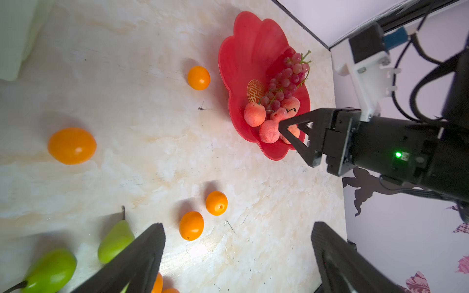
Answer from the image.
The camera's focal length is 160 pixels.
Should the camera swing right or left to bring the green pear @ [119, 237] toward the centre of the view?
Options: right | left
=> left
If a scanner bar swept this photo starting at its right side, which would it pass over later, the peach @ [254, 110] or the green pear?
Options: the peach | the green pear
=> the green pear
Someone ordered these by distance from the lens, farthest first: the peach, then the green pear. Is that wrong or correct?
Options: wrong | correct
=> correct
